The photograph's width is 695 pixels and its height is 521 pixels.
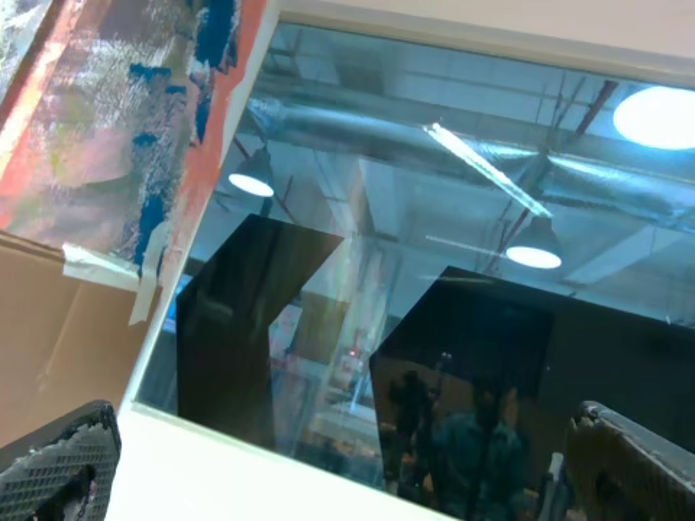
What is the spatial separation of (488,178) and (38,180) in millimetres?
773

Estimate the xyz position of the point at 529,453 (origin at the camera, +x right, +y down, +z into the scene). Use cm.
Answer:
(31.3, 33.3, 81.1)

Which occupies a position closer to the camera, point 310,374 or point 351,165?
point 310,374

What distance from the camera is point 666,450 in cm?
7.1

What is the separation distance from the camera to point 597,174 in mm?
933

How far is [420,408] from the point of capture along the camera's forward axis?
0.854m

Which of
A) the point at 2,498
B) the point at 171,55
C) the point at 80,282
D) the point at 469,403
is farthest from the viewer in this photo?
the point at 469,403

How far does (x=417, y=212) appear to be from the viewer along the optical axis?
0.953 metres

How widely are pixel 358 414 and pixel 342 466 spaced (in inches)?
3.75

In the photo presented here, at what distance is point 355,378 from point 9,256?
1.906 feet

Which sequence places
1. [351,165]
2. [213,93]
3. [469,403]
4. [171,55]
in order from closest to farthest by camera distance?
[171,55]
[469,403]
[213,93]
[351,165]

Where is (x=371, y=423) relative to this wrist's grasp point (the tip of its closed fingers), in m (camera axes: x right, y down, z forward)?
(0.046, 0.263, 0.764)

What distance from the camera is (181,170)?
2.915 ft

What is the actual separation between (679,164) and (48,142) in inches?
42.64

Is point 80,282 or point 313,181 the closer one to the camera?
point 80,282

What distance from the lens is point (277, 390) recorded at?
899 millimetres

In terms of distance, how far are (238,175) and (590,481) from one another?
3.283 feet

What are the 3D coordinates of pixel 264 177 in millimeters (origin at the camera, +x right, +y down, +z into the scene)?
(-180, -180, 1013)

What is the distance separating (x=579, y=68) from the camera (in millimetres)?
988

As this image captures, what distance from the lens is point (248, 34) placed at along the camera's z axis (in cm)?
99.3

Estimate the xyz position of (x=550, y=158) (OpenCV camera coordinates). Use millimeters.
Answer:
(409, -206, 951)

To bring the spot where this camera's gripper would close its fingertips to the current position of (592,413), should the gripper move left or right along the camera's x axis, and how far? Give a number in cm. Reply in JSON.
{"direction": "right", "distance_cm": 4.8}

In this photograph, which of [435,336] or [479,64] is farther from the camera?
[479,64]

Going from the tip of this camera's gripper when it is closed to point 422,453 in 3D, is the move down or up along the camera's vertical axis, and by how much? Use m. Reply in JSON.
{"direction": "down", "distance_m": 0.309}

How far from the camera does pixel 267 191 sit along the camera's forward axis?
1004 mm

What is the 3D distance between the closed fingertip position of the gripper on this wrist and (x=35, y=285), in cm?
66.9

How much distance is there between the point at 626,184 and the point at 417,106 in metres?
0.443
